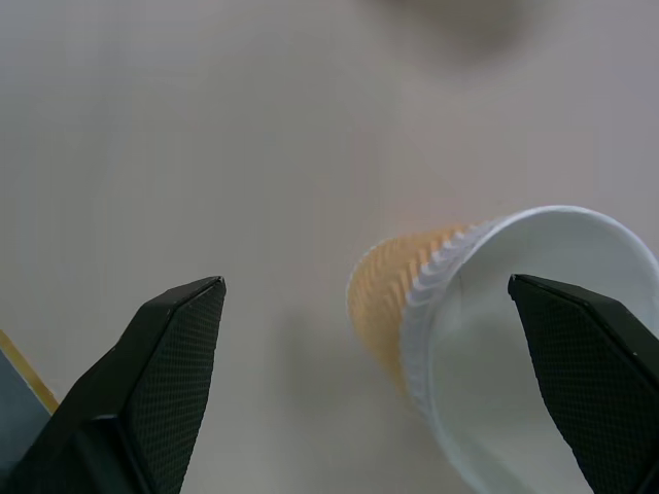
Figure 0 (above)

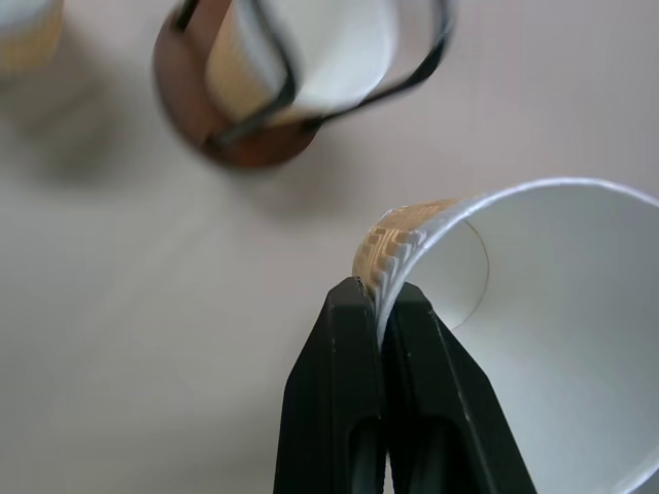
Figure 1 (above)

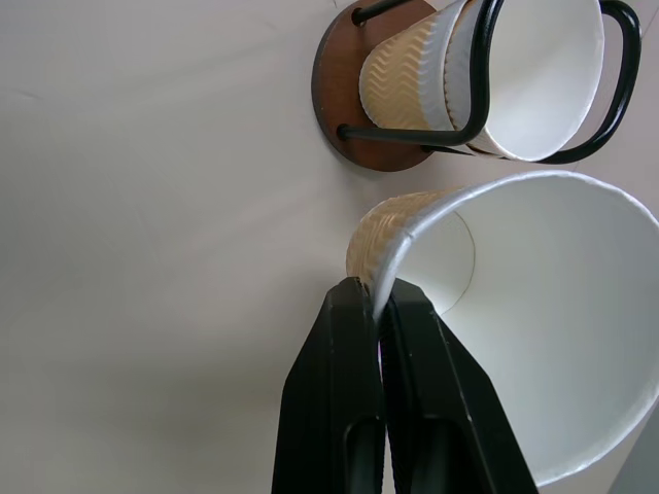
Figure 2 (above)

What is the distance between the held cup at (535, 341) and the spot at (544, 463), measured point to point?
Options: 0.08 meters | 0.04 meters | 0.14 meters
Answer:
0.04 meters
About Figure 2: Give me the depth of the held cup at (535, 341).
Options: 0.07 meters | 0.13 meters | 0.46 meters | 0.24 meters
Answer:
0.13 meters
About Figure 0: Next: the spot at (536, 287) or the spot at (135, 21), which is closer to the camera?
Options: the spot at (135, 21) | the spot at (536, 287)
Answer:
the spot at (536, 287)
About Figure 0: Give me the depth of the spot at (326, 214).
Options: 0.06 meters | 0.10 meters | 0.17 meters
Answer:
0.17 meters
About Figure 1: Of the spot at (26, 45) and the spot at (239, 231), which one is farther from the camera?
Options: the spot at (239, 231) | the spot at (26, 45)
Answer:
the spot at (239, 231)
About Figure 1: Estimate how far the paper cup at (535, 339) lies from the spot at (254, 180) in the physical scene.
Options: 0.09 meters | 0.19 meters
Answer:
0.19 meters
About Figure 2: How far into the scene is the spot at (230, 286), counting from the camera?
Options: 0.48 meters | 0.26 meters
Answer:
0.26 meters
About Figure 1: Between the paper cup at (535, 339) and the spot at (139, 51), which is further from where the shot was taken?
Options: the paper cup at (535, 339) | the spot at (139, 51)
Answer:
the spot at (139, 51)
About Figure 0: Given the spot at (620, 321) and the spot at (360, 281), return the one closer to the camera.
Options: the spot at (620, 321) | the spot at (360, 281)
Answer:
the spot at (620, 321)
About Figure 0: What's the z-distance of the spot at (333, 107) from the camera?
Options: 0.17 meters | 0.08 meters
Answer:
0.17 meters
